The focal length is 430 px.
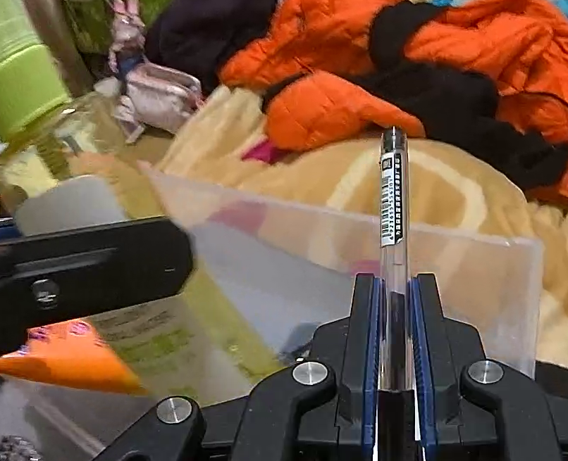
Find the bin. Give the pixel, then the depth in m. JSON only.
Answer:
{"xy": [481, 277], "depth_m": 0.198}

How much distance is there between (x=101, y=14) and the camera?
156.1 centimetres

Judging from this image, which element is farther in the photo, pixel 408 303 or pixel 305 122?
pixel 305 122

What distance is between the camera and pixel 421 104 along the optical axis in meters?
0.479

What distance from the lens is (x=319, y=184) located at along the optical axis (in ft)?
1.450

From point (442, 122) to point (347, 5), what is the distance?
30.1 cm

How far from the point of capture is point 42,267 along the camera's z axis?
76 mm

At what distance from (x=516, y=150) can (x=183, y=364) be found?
0.499 m

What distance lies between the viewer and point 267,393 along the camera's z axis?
0.077 metres

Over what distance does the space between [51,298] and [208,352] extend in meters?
0.058

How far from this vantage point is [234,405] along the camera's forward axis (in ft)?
0.264

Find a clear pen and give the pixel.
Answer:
(394, 277)

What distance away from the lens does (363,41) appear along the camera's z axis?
0.621 meters

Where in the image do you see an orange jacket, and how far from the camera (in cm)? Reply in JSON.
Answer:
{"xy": [432, 66], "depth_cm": 48.4}

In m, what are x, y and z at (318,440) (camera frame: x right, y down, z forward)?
(0.004, 0.037, 0.069)

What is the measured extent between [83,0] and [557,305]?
6.380 feet

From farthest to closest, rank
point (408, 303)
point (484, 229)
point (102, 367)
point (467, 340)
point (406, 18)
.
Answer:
point (406, 18) > point (484, 229) > point (102, 367) > point (408, 303) > point (467, 340)

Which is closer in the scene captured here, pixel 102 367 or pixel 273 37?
pixel 102 367

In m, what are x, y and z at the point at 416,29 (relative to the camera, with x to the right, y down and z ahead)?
(0.187, -0.298, 0.575)

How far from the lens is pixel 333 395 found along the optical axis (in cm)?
7.9
